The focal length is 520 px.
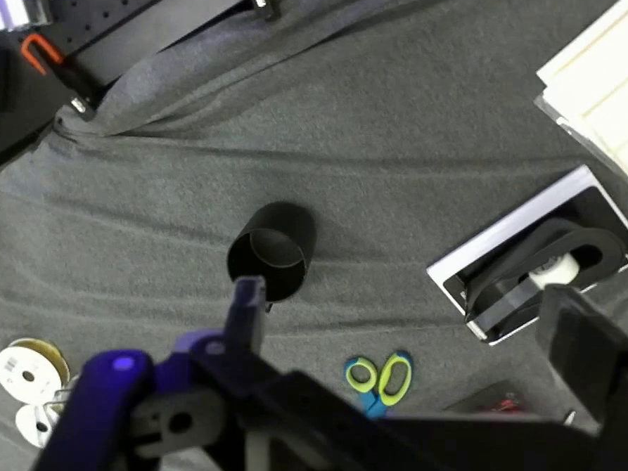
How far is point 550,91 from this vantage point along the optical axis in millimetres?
522

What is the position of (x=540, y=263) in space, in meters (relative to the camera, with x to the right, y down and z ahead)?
(0.226, 0.029, 0.515)

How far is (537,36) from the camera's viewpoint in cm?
50.7

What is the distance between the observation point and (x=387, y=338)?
0.657 metres

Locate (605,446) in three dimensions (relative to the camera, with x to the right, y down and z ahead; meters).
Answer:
(0.045, 0.033, 0.079)

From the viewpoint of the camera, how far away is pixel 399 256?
61.2 centimetres

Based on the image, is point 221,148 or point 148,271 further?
point 148,271

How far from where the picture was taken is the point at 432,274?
0.606m

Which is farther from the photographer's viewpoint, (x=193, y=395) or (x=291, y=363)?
(x=291, y=363)

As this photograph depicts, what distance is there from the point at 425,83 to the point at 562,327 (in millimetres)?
432

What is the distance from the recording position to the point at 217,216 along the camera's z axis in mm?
620

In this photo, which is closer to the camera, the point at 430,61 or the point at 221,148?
the point at 430,61

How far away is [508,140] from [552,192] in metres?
0.072

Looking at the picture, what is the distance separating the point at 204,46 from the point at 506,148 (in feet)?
1.101

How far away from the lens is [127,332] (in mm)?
701

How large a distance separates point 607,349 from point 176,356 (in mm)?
104

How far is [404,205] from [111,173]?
0.347 m

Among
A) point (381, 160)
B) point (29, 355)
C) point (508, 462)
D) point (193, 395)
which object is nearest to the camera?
point (508, 462)

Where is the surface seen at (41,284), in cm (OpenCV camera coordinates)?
(-36.4, 6.6, 68.7)

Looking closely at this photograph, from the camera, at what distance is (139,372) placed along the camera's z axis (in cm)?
10.2

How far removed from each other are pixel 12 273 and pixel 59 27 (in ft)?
1.088

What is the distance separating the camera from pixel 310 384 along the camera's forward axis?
0.094 metres

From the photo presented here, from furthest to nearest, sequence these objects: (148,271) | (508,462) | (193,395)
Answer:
(148,271) > (193,395) > (508,462)
